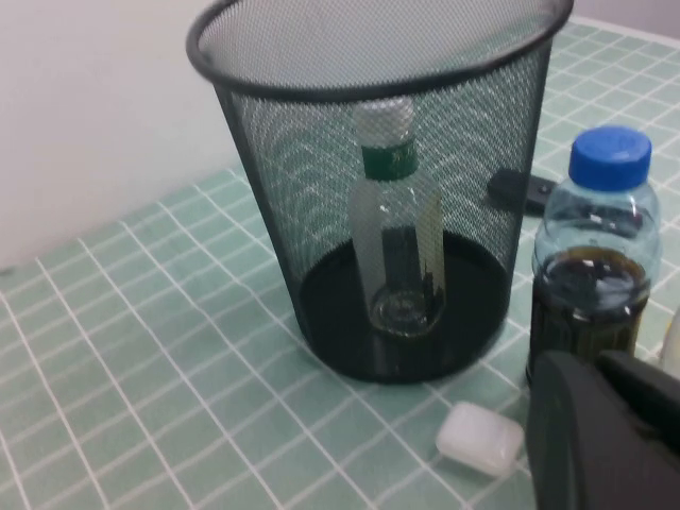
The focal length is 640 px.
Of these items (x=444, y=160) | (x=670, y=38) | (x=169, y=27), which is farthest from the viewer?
(x=670, y=38)

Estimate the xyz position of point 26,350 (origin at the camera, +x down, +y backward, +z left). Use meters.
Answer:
(0.079, -0.595, 0.285)

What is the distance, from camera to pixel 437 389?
48.7 centimetres

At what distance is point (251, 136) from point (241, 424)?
23.2cm

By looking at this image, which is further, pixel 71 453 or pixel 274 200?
pixel 71 453

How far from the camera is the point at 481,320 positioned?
0.479m

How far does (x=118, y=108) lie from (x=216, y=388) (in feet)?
1.104

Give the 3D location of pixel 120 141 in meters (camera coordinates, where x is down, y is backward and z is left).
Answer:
(-0.133, -0.701, 0.234)

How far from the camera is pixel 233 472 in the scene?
463 millimetres

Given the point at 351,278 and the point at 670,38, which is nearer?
the point at 351,278

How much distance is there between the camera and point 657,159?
2.102 feet

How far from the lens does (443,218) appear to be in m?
0.397

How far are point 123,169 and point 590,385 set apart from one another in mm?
693

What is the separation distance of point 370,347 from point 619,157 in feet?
0.736

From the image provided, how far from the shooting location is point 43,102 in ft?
2.074

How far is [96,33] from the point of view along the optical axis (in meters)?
0.632

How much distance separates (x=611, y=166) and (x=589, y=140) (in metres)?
0.022

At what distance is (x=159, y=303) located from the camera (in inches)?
24.15

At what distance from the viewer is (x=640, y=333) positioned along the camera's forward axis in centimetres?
49.0

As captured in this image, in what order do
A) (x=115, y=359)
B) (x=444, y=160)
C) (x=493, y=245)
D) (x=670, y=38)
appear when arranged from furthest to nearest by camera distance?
1. (x=670, y=38)
2. (x=115, y=359)
3. (x=493, y=245)
4. (x=444, y=160)

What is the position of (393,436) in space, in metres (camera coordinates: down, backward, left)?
(0.124, -0.463, -0.042)

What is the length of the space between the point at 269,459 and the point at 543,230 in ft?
0.821

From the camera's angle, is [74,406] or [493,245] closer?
[493,245]
